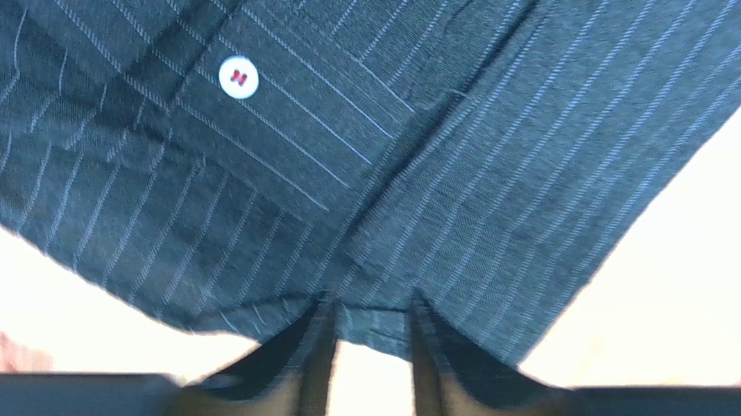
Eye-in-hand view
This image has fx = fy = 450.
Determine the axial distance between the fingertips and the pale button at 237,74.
Approx. 0.044 metres.
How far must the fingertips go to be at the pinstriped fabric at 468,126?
Distance is 0.069 metres.
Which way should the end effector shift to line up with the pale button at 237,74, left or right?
It's left for the pale button at 237,74.
